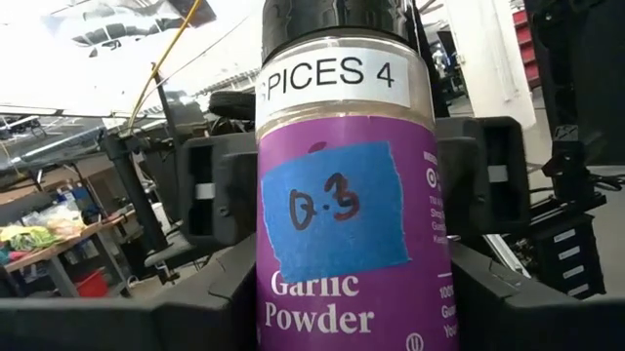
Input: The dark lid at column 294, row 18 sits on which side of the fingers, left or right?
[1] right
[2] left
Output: [2]
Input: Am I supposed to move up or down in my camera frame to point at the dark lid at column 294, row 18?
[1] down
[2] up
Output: [2]
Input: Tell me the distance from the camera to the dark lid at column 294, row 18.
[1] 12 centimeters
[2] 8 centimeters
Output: [2]
